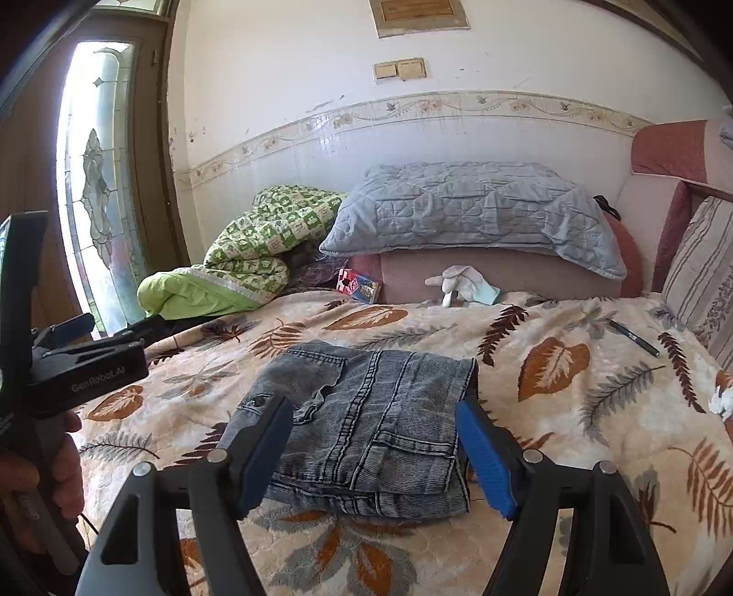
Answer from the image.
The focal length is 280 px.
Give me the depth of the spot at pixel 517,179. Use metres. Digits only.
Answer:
0.485
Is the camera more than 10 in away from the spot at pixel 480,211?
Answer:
Yes
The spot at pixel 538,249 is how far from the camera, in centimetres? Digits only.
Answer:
50.0
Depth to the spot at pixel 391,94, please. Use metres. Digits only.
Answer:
0.705
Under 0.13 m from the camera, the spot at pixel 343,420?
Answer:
No
